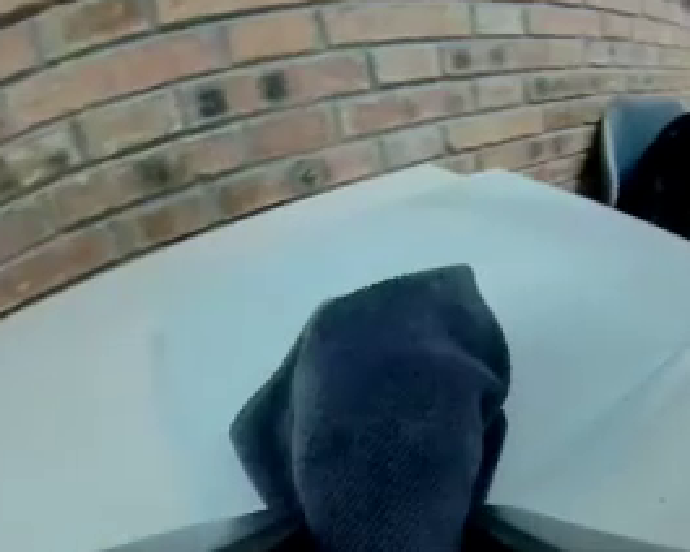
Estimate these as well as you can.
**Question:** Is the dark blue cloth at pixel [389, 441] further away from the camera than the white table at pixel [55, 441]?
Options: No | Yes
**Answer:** No

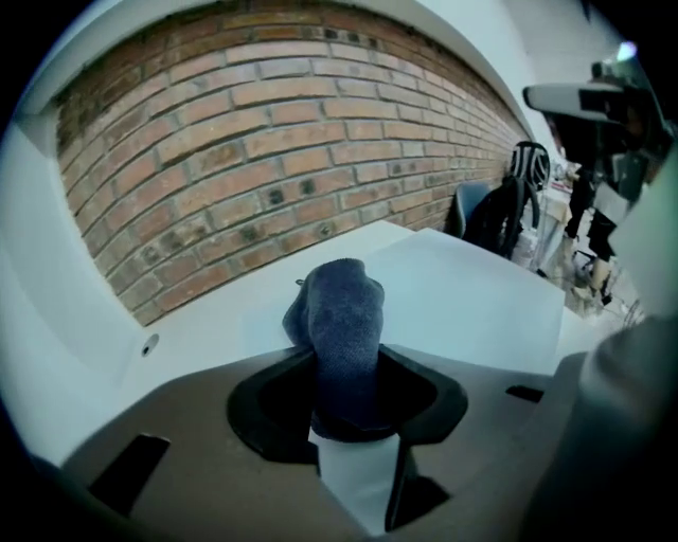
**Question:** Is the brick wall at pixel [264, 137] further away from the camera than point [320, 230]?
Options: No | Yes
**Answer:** No

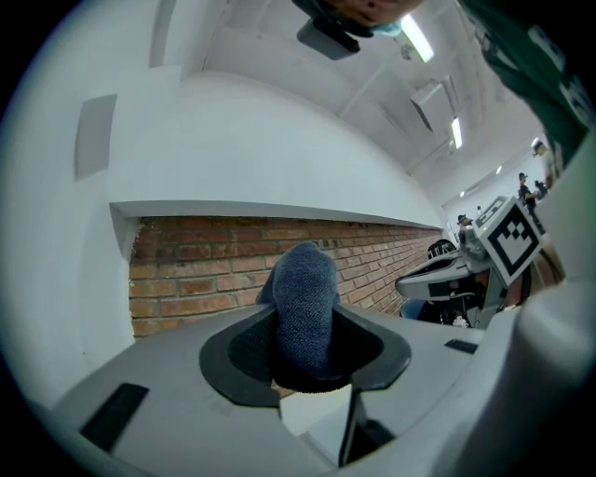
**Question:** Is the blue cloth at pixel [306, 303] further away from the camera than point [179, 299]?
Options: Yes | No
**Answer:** No

